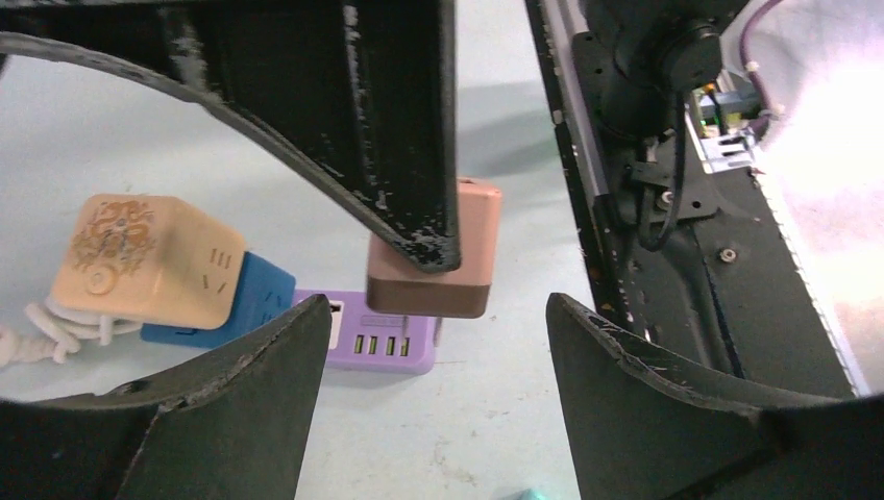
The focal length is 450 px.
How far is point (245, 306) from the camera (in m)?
0.257
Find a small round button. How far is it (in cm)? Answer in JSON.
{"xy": [102, 275], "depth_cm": 19.8}
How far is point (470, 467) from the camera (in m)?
0.286
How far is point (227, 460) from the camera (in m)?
0.078
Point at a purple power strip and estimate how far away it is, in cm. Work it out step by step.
Location: (382, 343)
Opposite edges: (361, 370), (366, 307)
Apparent span = √((366 − 361)² + (370 − 307)²) = 63 px
True span ≈ 4.2 cm
Depth = focal length × true span ÷ apparent span = 450 × 4.2 ÷ 63 = 30.0 cm
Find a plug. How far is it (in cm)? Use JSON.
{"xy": [265, 289], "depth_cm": 27.7}
